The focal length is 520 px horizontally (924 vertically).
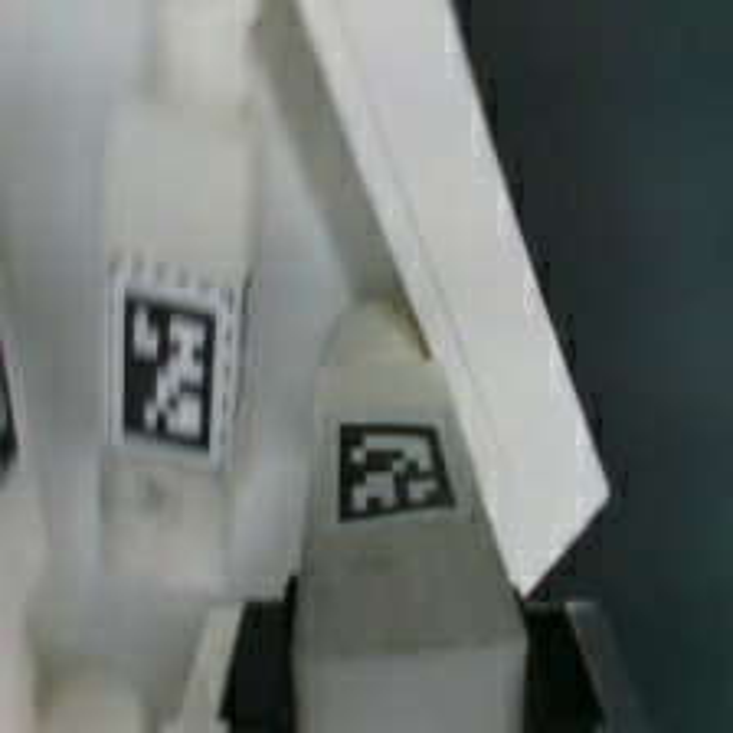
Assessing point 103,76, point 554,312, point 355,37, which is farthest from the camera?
point 554,312

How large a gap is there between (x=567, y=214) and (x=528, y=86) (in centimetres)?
2.5

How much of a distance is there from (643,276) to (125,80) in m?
0.155

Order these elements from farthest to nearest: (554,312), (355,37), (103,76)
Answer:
(554,312) > (103,76) > (355,37)

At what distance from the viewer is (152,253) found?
11.7 centimetres

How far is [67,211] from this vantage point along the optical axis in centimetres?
14.3

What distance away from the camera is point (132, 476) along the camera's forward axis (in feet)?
0.416

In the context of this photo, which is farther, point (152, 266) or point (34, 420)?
point (34, 420)

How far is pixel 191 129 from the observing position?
0.113 m

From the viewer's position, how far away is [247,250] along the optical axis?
0.126 meters

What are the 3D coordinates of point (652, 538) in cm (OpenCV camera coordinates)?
(9.9, 3.5, 18.3)

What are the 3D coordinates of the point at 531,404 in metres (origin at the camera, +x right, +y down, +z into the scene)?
(0.042, 0.006, 0.136)

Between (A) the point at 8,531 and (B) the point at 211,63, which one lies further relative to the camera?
(A) the point at 8,531

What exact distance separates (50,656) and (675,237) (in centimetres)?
21.3

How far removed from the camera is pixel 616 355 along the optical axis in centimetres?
16.7

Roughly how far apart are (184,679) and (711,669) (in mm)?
195

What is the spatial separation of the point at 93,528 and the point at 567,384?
0.469ft

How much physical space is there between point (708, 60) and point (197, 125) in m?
0.143

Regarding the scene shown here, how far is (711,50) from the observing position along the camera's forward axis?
0.494 ft

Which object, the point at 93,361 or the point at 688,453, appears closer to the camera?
the point at 93,361

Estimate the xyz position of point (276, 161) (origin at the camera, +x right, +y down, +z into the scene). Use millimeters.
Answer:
(-27, -31, 145)

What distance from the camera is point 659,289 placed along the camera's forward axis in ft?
0.538

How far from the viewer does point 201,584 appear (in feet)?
0.437
